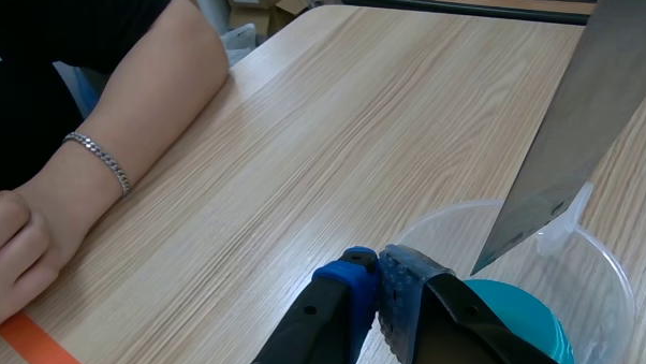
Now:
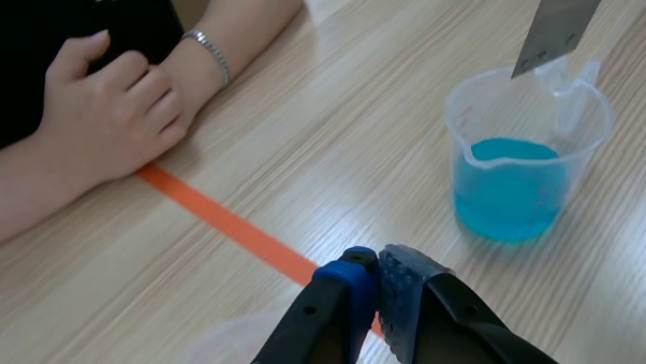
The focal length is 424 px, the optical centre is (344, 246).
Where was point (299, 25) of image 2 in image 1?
[223, 102]
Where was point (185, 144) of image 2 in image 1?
[65, 282]
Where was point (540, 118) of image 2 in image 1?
[518, 259]
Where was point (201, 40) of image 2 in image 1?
[85, 143]
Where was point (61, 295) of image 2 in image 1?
out of view
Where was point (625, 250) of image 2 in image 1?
out of view
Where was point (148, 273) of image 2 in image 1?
out of view
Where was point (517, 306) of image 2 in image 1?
out of view
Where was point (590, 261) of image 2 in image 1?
out of view
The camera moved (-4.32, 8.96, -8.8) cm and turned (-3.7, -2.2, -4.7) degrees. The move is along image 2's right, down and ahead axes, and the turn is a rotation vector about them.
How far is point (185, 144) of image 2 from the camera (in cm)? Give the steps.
In image 1: (65, 282)
Lens distortion: small
Corrected for the turn = (65, 282) rotated by (3.7, 2.2, 4.7) degrees = (87, 232)
Parallax in x = 87 - 185 = -98 px
Pixels from centre = 87 - 344 = -257 px
Depth = (focal length * move right - pixels from centre * move ahead) / parallax = (424 * (-4.32) - (-257) * (-8.8)) / (-98) = (-1831.68 - 2261.6) / (-98) = -4093.28 / (-98) = 41.8 cm
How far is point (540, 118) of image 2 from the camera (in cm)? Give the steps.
In image 1: (518, 259)
Lens distortion: small
Corrected for the turn = (518, 259) rotated by (3.7, 2.2, 4.7) degrees = (537, 247)
Parallax in y = 247 - 118 = 129 px
Pixels from centre = 247 - 246 = 1 px
Depth = (focal length * move down - pixels from centre * move ahead) / parallax = (424 * 8.96 - 1 * (-8.8)) / 129 = (3799.04 - (-8.8)) / 129 = 3807.84 / 129 = 29.5 cm
